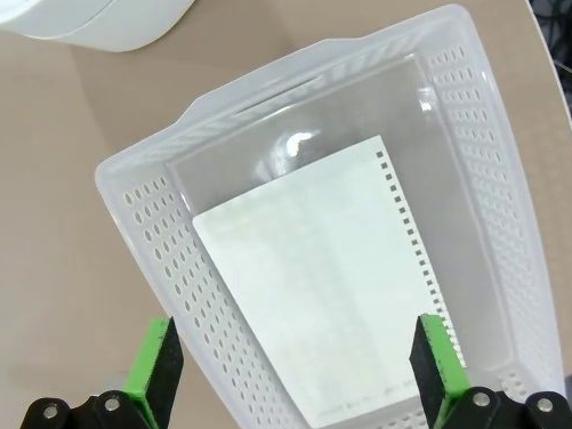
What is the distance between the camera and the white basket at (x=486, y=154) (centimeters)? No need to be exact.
22
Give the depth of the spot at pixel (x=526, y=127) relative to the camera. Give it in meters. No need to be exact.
0.25
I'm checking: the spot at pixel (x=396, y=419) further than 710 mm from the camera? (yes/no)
no
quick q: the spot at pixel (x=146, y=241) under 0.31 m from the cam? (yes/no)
yes
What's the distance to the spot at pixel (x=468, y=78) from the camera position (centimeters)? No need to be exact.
20
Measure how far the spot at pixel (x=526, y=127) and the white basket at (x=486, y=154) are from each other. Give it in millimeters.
69
